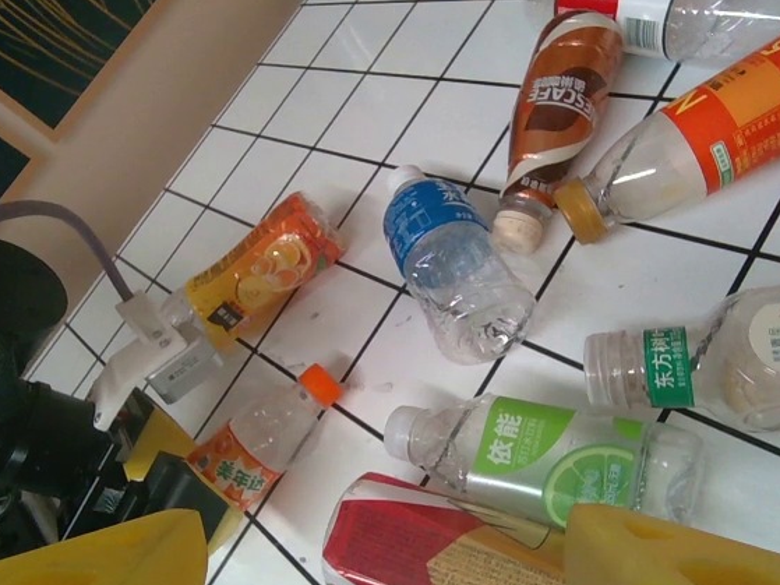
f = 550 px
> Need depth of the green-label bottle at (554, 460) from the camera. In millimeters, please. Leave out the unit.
256
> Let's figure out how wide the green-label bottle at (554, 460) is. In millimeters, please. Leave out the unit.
55
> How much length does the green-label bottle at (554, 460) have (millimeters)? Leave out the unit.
160
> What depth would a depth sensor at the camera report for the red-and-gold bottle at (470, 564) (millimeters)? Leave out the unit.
245
